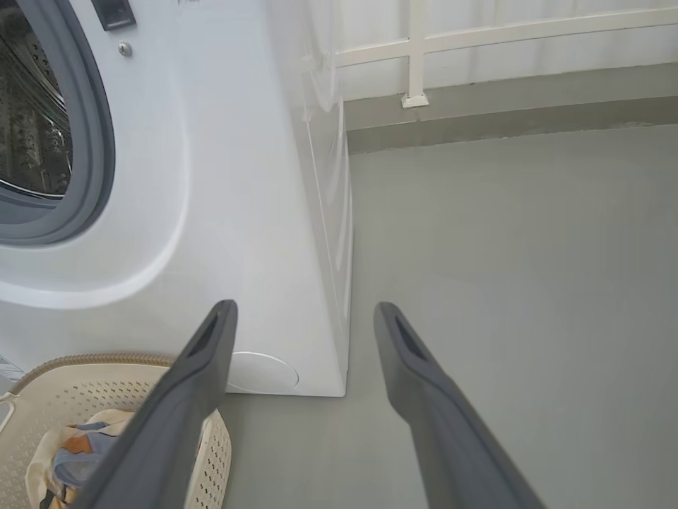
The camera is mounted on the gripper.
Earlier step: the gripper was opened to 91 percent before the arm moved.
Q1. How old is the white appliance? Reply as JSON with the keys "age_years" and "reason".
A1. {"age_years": null, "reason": "The photo does not show how old the appliance is."}

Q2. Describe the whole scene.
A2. A white front-loading washing machine with its round opening visible stands on the left, with a cream basket holding some cloth in front of it. Open floor stretches to the right, and a cream-white railing stands on a low ledge at the back. Two grey gripper fingers reach in from the bottom of the view.

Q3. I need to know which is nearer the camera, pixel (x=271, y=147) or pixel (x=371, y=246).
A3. Pixel (x=271, y=147).

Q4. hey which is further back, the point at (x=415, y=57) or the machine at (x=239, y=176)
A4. The point at (x=415, y=57).

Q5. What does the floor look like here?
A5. The floor is a smooth, plain grey surface.

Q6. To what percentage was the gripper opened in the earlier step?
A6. The gripper was opened to 91 percent.

